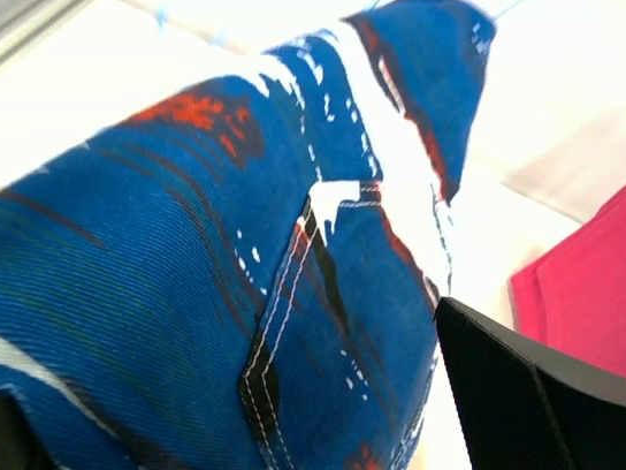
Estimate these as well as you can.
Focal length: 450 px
the surface at <411, 6> distance to camera: 20.0 cm.
camera-to-surface at <527, 15> distance: 54.1 cm.
distance from camera to the surface at <173, 305>: 10.5 cm.
the surface at <590, 118> observed depth: 59.9 cm.
the surface at <257, 32> or the surface at <488, 389> farther away: The surface at <257, 32>.
the surface at <449, 156> distance to camera: 21.7 cm.
true distance the surface at <449, 156> to the surface at <173, 305>: 15.8 cm.
